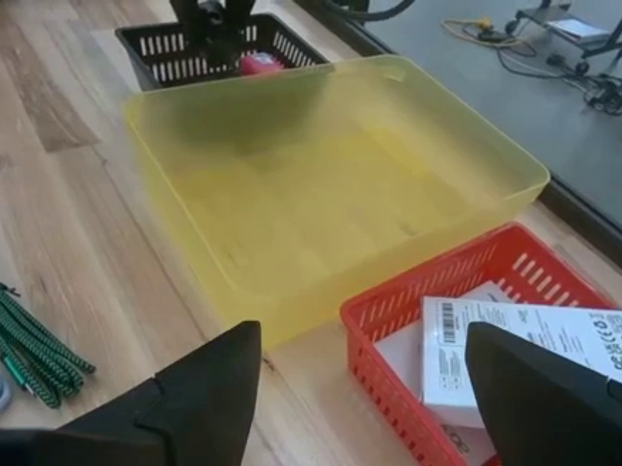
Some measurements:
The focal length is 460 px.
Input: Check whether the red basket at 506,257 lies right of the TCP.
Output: Yes
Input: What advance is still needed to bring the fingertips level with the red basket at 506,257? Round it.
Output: Roughly 0.20 meters
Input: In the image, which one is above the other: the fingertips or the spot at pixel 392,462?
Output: The fingertips
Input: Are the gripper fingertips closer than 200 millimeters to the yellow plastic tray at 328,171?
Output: No
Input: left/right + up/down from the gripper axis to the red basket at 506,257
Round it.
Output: Right: 0.11 meters, then down: 0.05 meters
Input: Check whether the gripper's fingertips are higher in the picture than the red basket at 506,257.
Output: No
